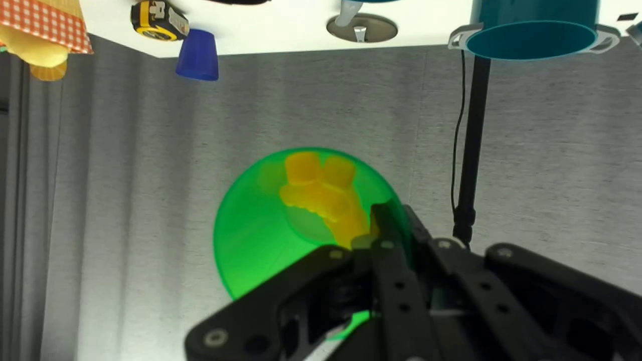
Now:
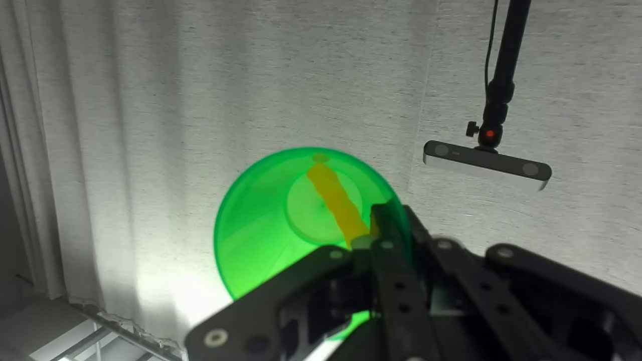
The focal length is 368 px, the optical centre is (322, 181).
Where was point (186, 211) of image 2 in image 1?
[179, 314]
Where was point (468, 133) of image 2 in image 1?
hidden
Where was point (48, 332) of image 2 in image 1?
out of view
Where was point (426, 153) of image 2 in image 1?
hidden
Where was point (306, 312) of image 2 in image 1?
on the gripper
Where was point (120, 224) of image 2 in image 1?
[110, 327]
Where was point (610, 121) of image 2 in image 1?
[569, 236]
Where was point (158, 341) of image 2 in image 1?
out of view
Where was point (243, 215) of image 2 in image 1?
moved
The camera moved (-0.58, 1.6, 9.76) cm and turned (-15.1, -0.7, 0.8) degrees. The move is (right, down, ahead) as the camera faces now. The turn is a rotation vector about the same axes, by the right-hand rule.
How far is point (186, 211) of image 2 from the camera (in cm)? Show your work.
Match in image 1: (179, 314)
Lens distortion: small
With the camera's turn undone = (179, 314) rotated by (15.1, 0.7, -0.8) degrees = (193, 213)
Shift in x = 193 − 186 = 7 px, too small to triangulate
Depth by eye ≈ 134.7 cm
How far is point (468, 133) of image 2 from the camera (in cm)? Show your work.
Match in image 1: hidden, so can't triangulate
Depth by eye ≈ 56.5 cm
